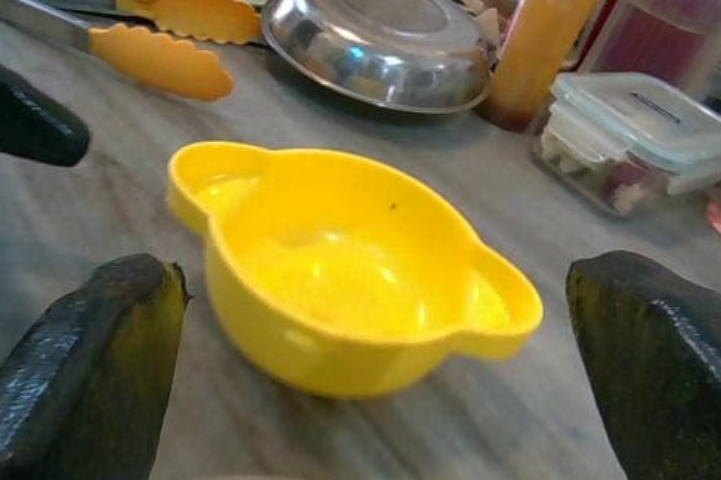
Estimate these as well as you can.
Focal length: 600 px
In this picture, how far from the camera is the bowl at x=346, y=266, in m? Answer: 0.255 m.
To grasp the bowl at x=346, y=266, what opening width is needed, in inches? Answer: 4.6 in.
